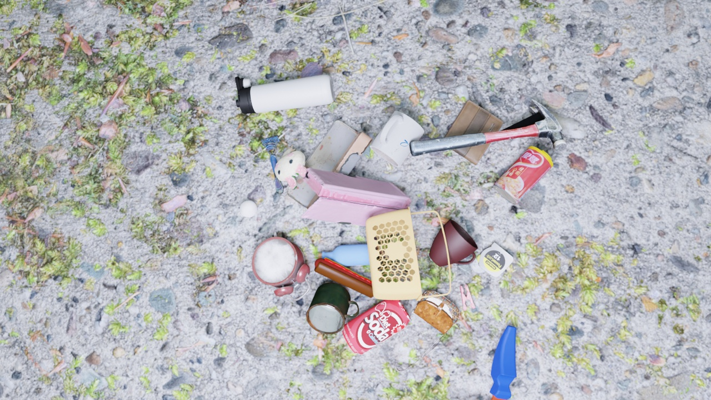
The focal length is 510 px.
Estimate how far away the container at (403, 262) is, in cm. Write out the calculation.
Endpoints: (405, 208), (405, 299)
Physical size ≈ 19.1 cm
Size in pixels = 299 − 208 = 91 px
Distance = focal length × physical size / size in pixels = 510 × 19.1 / 91 = 107.0 cm
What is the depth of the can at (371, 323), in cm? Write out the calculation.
Endpoints: (347, 343), (404, 307)
Physical size ≈ 14.8 cm
Size in pixels = √((404 − 347)² + (343 − 307)²) = 67 px
Distance = focal length × physical size / size in pixels = 510 × 14.8 / 67 = 112.7 cm
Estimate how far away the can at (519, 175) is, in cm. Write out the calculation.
Endpoints: (545, 151), (503, 197)
Physical size ≈ 13.8 cm
Size in pixels = √((545 − 503)² + (197 − 151)²) = 62 px
Distance = focal length × physical size / size in pixels = 510 × 13.8 / 62 = 113.5 cm
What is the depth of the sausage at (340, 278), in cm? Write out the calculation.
Endpoints: (315, 261), (372, 290)
Physical size ≈ 14.2 cm
Size in pixels = √((372 − 315)² + (290 − 261)²) = 64 px
Distance = focal length × physical size / size in pixels = 510 × 14.2 / 64 = 113.2 cm
